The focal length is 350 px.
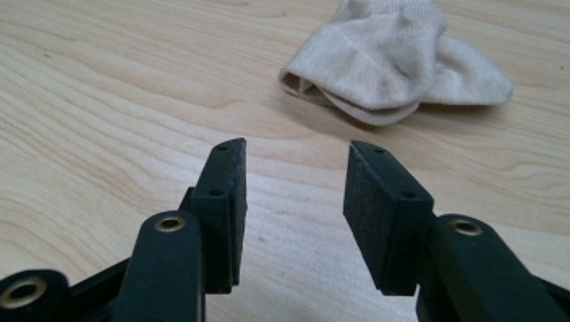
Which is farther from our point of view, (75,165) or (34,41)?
(34,41)

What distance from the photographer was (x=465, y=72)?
0.638 feet

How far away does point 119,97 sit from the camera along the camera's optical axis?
0.203 metres

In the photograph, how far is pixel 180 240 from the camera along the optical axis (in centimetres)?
6.4

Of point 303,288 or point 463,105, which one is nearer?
point 303,288

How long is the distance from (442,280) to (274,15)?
23.7 centimetres

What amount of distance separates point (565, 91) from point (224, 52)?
0.212 m

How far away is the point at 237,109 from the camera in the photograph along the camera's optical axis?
0.200 metres

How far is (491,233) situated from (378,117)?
0.383ft

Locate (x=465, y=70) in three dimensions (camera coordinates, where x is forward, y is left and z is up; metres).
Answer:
(0.195, -0.098, 0.049)

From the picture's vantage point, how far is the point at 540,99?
21.2 centimetres

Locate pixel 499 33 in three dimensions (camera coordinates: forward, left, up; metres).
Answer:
(0.254, -0.152, 0.091)

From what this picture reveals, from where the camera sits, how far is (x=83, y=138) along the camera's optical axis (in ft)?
0.603

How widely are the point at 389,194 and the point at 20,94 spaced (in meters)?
0.227

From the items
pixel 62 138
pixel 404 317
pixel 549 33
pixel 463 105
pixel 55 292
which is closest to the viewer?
pixel 55 292

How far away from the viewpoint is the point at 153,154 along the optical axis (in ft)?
0.586

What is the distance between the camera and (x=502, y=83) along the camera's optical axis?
0.626 ft

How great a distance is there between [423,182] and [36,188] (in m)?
0.188

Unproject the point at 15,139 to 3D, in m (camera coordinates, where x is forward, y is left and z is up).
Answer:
(0.182, 0.146, 0.011)

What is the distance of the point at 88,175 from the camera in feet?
0.557

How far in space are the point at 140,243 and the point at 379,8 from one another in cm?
18.0

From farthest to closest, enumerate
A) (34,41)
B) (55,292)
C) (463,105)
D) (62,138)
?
1. (34,41)
2. (463,105)
3. (62,138)
4. (55,292)

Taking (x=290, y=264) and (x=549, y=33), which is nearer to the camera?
(x=290, y=264)
